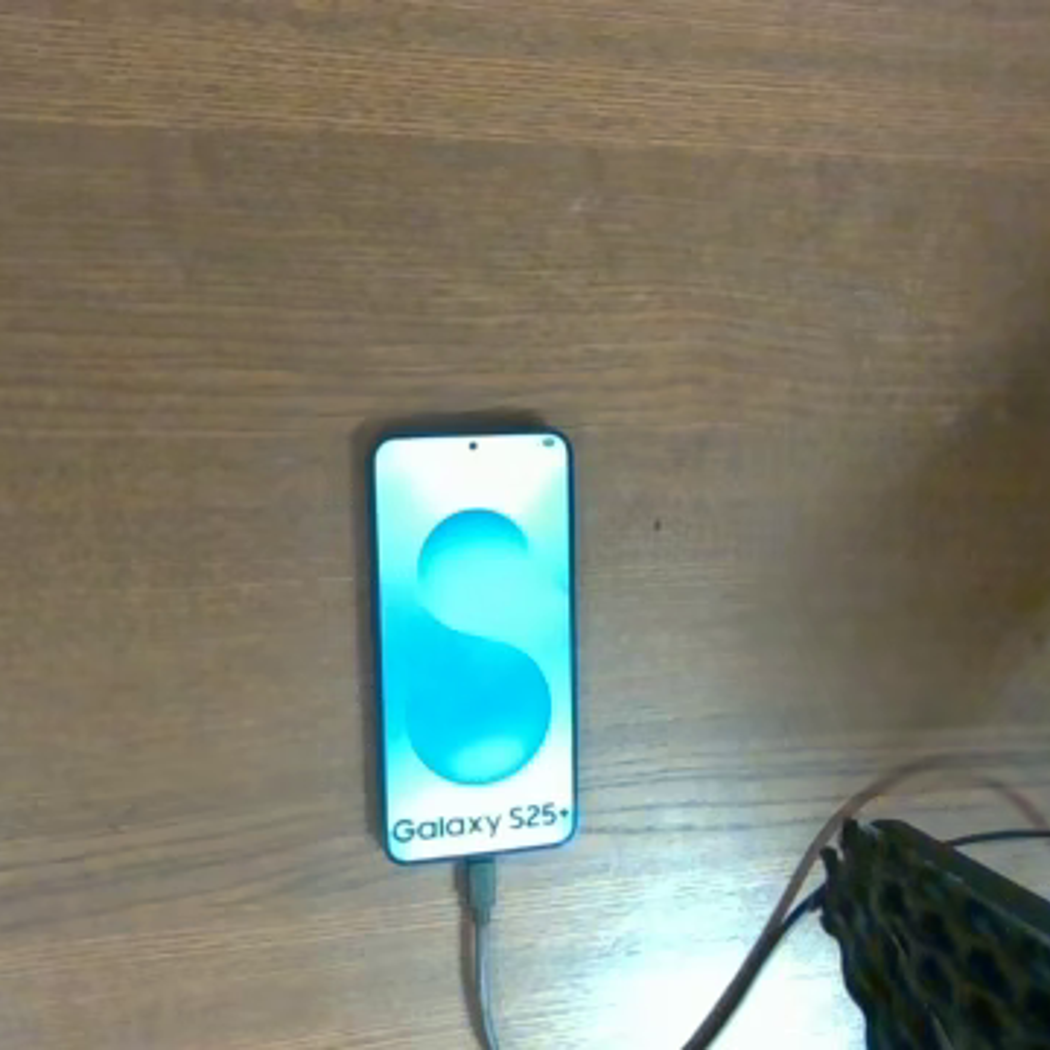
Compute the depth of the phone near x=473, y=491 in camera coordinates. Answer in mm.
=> Approximately 341 millimetres.
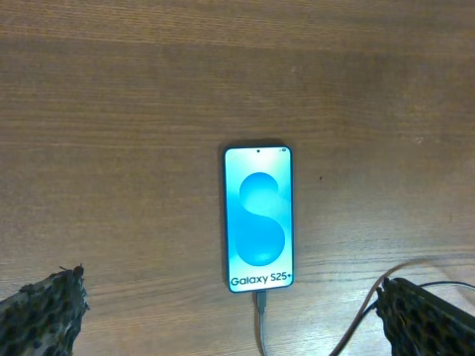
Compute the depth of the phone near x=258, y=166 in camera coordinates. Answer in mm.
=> Approximately 342 millimetres.
